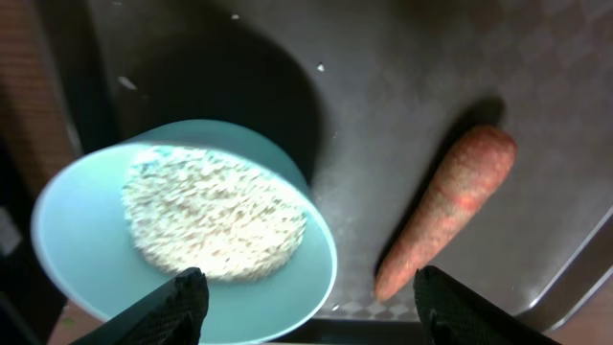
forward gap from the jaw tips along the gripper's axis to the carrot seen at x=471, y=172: 0.051 meters.
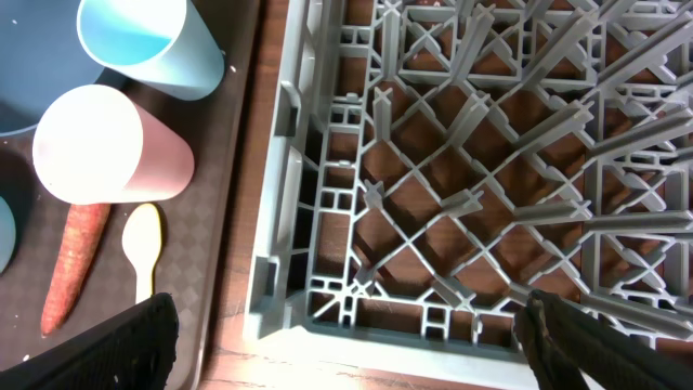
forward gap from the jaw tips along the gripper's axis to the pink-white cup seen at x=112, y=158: 0.137 meters.
